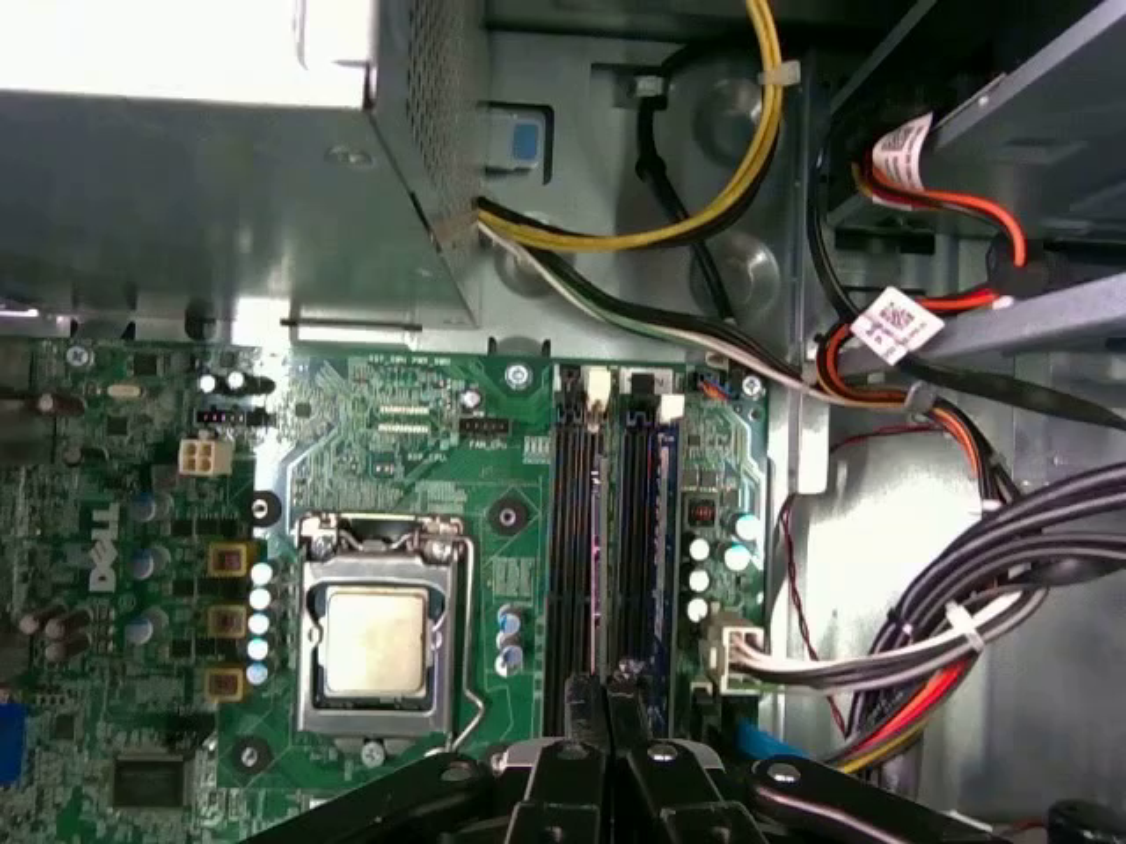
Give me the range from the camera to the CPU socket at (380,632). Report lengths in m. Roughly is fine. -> 0.21 m
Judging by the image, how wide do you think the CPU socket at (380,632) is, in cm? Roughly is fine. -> 5 cm
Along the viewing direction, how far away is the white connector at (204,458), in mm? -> 201 mm
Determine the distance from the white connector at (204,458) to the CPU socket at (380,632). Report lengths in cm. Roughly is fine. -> 7 cm
